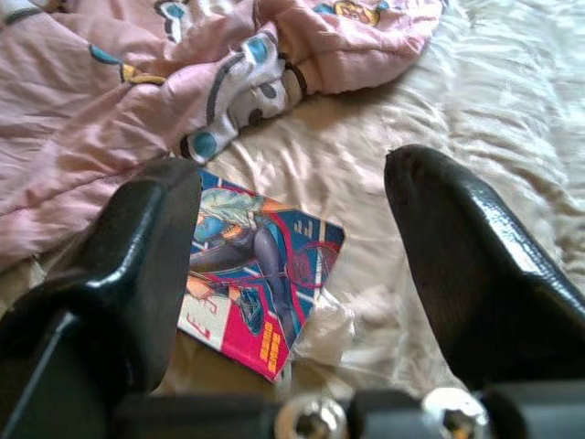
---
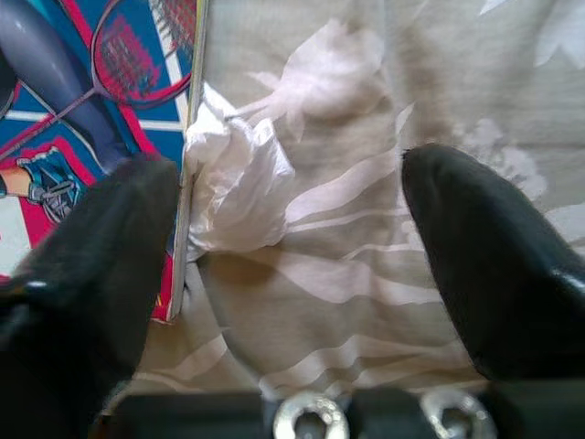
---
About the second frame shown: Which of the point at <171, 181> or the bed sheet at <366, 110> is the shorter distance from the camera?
That's the point at <171, 181>.

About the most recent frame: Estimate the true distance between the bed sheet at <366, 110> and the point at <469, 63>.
1.7 in or so.

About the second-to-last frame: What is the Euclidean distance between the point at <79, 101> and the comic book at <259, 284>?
I get 11.1 in.

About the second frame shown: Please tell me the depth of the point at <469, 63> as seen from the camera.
About 5.4 in from the camera.

